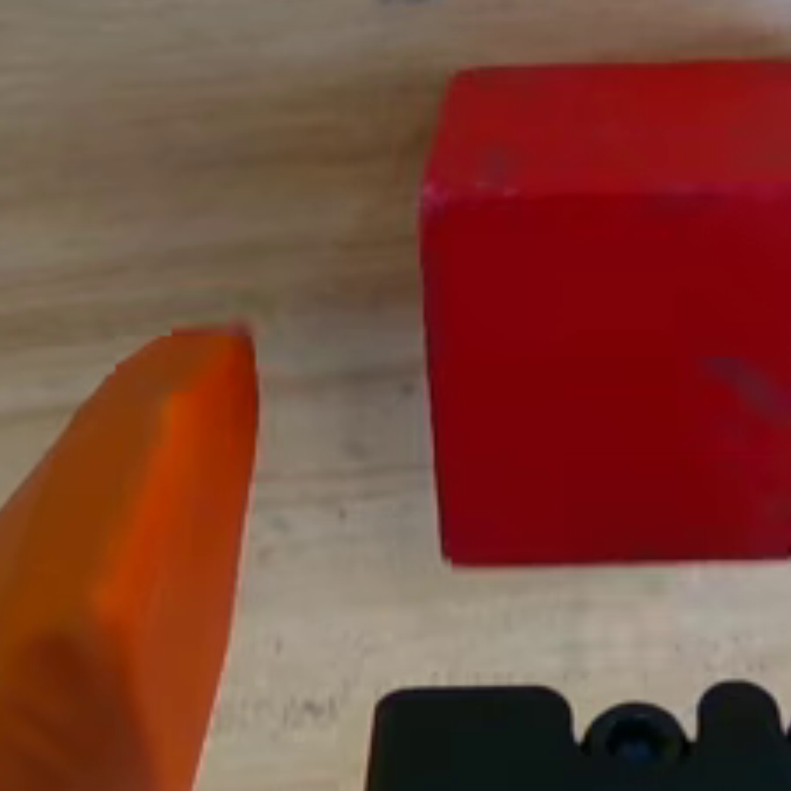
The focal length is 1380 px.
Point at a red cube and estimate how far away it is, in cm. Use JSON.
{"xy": [642, 320], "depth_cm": 12.3}
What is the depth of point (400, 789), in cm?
7.6
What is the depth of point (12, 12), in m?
0.154
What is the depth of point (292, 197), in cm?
16.3
